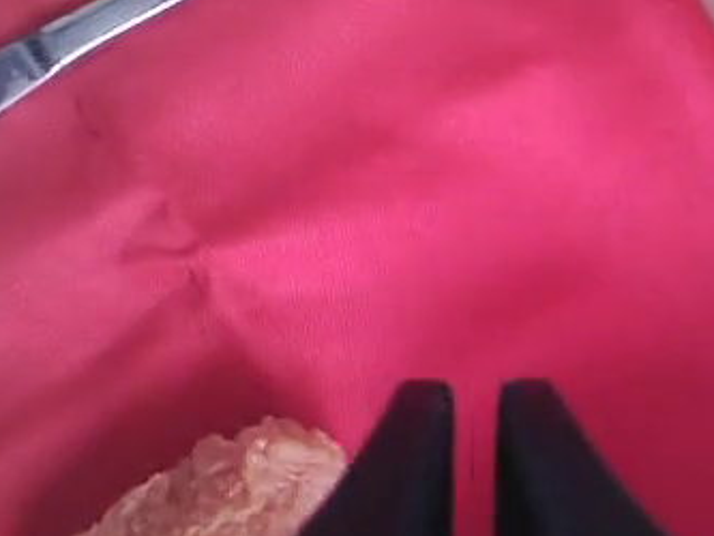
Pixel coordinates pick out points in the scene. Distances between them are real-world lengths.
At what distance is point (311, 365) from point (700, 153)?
107mm

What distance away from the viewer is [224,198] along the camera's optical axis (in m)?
0.250

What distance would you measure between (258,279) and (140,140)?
1.68 inches

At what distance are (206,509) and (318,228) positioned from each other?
0.067 m

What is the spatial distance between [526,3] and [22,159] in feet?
0.411

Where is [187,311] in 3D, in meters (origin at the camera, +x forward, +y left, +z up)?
(0.246, 0.038, -0.010)

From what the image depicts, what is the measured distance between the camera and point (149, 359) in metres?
0.244

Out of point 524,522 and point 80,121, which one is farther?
point 80,121

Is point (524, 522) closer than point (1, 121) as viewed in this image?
Yes

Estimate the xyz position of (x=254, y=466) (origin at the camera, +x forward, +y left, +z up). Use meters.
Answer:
(0.221, 0.020, -0.039)

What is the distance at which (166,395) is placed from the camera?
0.799 ft

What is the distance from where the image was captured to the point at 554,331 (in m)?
0.249

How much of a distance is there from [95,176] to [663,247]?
13.5 cm

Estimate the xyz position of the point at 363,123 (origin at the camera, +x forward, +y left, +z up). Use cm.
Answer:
(25.4, -0.1, 3.5)

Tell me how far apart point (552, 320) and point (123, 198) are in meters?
0.103

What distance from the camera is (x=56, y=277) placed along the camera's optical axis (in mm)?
246

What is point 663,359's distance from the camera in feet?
0.813

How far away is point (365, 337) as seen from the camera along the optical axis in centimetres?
24.7

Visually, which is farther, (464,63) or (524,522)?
(464,63)

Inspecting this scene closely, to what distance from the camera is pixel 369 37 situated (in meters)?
0.257

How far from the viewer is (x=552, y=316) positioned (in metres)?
0.249
